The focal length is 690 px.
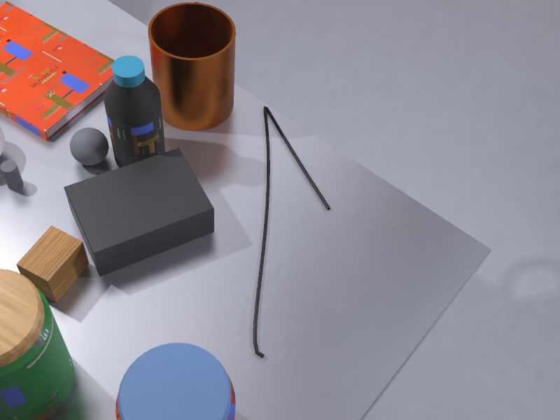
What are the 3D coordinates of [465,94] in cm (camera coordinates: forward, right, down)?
(195.7, 52.9, -32.8)

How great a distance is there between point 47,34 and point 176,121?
209 millimetres

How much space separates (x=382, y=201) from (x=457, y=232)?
0.277 feet

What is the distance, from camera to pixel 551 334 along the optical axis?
1531 millimetres

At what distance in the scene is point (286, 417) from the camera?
0.60 meters

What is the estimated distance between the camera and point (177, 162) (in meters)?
0.70

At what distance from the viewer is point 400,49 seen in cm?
204.9

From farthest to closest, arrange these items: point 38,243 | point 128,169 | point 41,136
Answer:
point 41,136 > point 128,169 > point 38,243

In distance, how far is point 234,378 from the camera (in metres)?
0.61

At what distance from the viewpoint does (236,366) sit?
2.033ft

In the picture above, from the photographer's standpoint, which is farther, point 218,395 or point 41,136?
point 41,136

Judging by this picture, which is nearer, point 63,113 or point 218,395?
point 218,395

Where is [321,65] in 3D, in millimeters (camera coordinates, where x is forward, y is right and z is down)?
(1983, 120, -417)

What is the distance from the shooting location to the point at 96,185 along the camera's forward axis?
0.67m

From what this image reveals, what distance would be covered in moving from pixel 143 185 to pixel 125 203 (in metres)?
0.03

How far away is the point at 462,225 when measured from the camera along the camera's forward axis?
168.8cm

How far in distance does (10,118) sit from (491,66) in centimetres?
160.1
